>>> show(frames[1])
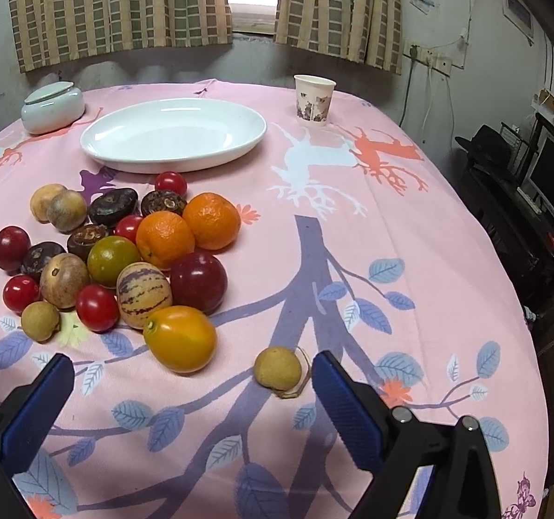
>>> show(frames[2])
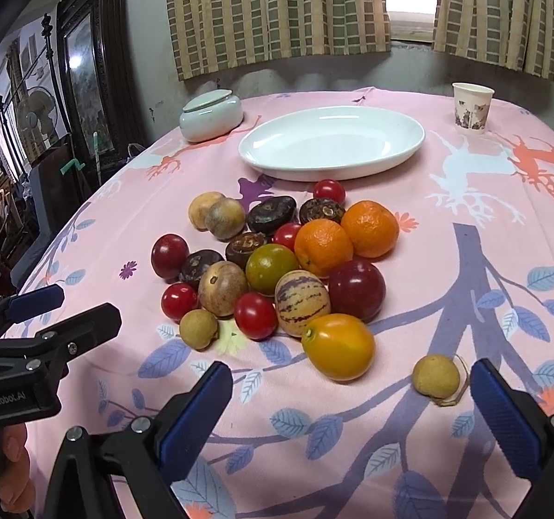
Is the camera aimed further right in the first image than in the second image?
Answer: yes
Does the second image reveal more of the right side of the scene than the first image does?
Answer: no
